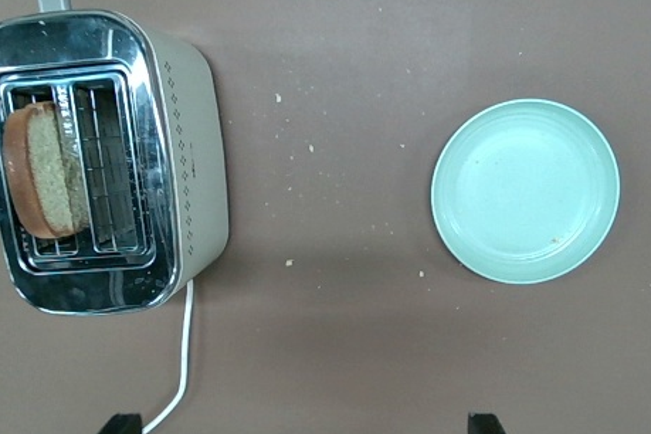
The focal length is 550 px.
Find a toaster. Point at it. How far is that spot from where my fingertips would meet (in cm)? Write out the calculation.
Where the fingertips would meet: pixel (307, 425), depth ≈ 16.4 cm
Toaster: pixel (131, 90), depth ≈ 42.8 cm
Ahead = object depth - fingertip depth = 42.8 - 16.4 = 26.4 cm
Right of the fingertips ≈ -15.5 cm
Down from the fingertips ≈ -16.2 cm
Distance = sqrt(ahead^2 + right^2 + down^2) = sqrt(26.4^2 + (-15.5)^2 + (-16.2)^2) = 34.6 cm
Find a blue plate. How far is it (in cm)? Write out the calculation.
Location: (525, 182)
Opposite edges: (431, 191), (619, 191)
Size in pixels = 619 - 431 = 188 px
Physical size ≈ 19.7 cm
Distance from the camera = focal length * physical size / size in pixels = 550 * 19.7 / 188 = 57.6 cm
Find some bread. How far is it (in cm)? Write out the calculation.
Location: (40, 162)
Opposite edges: (27, 106), (59, 237)
Size in pixels = sqrt((59 - 27)^2 + (237 - 106)^2) = 135 px
Physical size ≈ 10.1 cm
Distance from the camera = focal length * physical size / size in pixels = 550 * 10.1 / 135 = 41.1 cm
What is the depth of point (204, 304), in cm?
64.7
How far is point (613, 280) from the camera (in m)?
0.615
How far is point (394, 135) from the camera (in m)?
0.602
